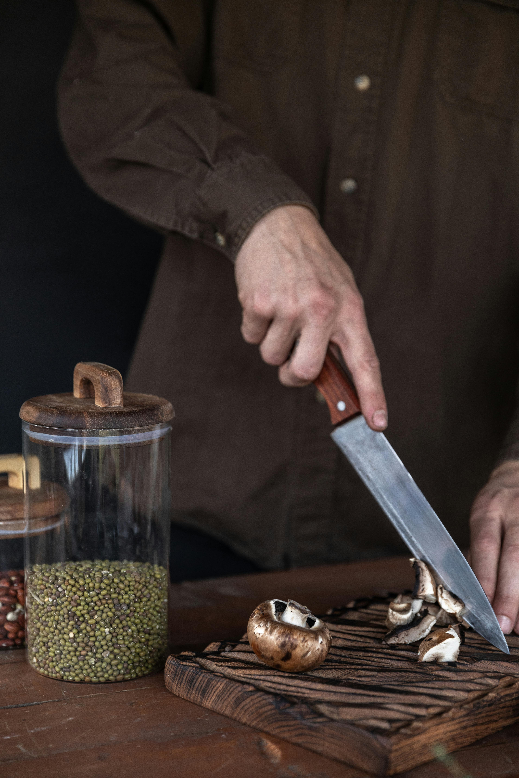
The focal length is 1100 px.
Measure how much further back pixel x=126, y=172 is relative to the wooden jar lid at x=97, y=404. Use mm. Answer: Pixel x=126, y=172 is farther by 282 mm.
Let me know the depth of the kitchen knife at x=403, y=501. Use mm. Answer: 830 mm or so.
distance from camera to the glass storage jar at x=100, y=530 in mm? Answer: Depth: 757 mm.
